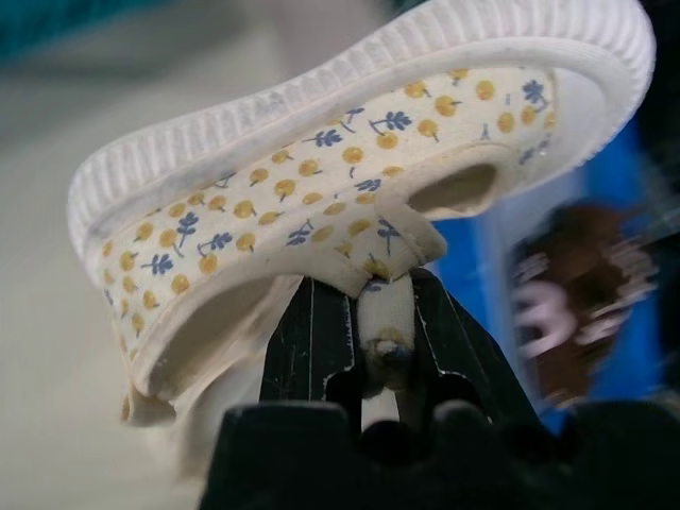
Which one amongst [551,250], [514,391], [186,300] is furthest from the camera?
[551,250]

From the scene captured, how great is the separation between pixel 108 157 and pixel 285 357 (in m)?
0.078

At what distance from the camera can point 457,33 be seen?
0.305 ft

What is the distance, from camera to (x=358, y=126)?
0.314ft

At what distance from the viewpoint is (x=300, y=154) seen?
0.324ft

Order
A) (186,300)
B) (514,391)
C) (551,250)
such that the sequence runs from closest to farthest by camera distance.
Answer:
(514,391), (186,300), (551,250)

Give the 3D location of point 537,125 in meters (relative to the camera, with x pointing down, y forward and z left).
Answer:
(-0.032, 0.105, -0.051)

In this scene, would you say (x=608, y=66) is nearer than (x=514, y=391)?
No

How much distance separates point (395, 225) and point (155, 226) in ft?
0.197

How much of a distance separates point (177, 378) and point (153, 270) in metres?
0.031

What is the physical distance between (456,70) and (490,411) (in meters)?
0.074

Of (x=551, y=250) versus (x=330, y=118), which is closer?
(x=330, y=118)

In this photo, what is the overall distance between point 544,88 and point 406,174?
44 mm

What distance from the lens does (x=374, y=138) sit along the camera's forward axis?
0.094 m

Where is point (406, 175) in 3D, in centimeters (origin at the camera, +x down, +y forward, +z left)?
(-1.7, 8.9, -1.5)

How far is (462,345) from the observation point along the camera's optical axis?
6.7 cm

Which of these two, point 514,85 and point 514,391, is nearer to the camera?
point 514,391

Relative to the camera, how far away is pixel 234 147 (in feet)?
0.332

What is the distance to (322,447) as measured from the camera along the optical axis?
0.057m

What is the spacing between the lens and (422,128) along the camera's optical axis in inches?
3.69

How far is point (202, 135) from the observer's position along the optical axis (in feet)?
0.343

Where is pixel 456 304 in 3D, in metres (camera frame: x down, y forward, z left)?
(0.009, 0.075, -0.022)
